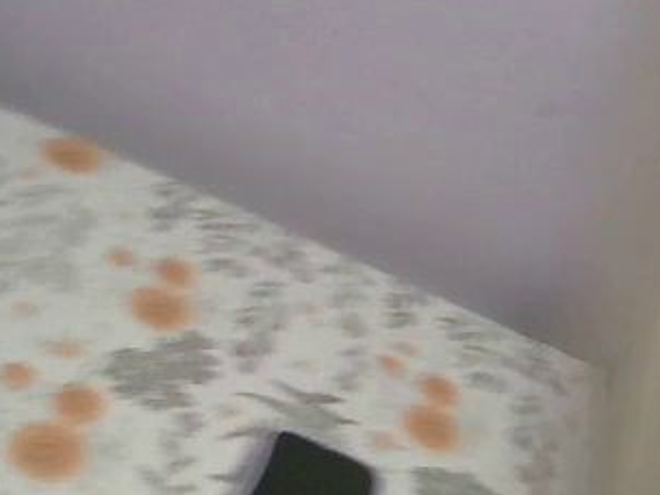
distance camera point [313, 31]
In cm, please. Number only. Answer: 72.5
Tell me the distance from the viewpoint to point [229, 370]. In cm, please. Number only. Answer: 59.5
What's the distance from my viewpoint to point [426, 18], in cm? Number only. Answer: 70.4
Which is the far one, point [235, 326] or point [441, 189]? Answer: point [441, 189]
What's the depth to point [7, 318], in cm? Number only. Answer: 56.2
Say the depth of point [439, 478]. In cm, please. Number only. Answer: 58.5
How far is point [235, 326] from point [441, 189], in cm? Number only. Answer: 22.7
